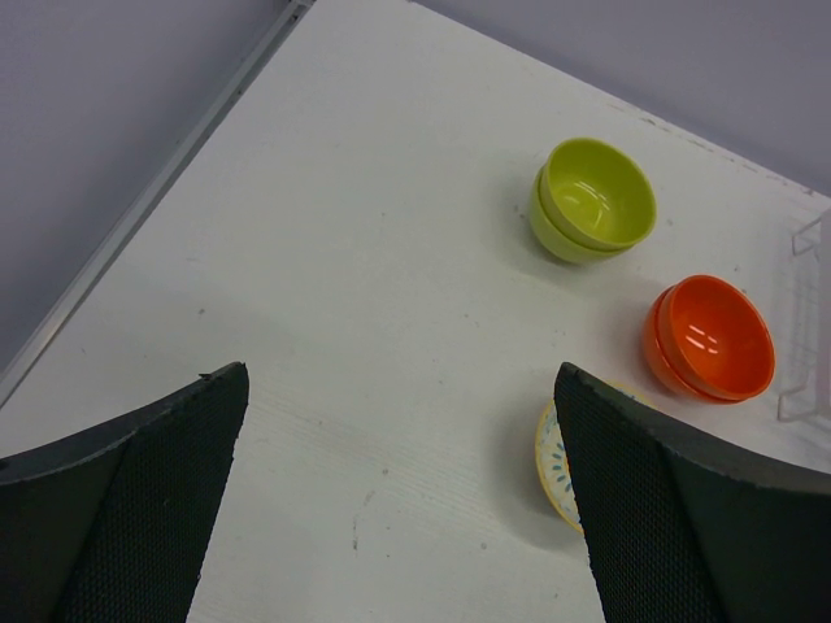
If I'm looking through this camera, how far away is the glossy orange-red round bowl at column 656, row 360? Answer: 43 cm
In this image, how far are the gripper's fingertips from the lime-green bowl at column 595, row 194? Answer: 42 cm
How far do I shift left or right to line up with the glossy orange-red round bowl at column 656, row 360? Answer: 21 cm right
